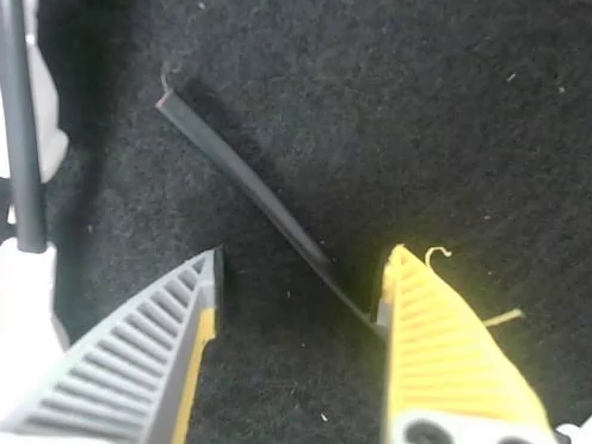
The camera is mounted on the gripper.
Query: What's the camera depth reading for the thin black strip located at <250, 192>? (Unit: inches) Leave out the unit.
Result: 4.4
Query: What's the camera depth reading for point <92, 275>? (Unit: inches) Leave out the unit.
Result: 4.6
Query: What's the camera depth reading for point <546, 38>? (Unit: inches) Leave out the unit.
Result: 4.2
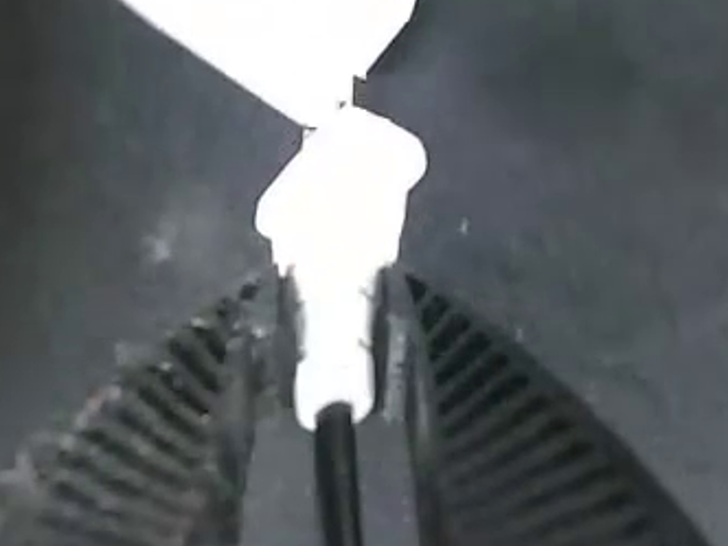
Query: What's the camera depth reading for point <691, 80>? (Unit: inches) Leave out the unit.
Result: 6.7
Query: What's the camera depth reading for point <501, 169>? (Unit: inches) Leave out the unit.
Result: 7.3
Query: What's the camera depth reading for point <724, 169>? (Unit: inches) Leave out the unit.
Result: 7.1
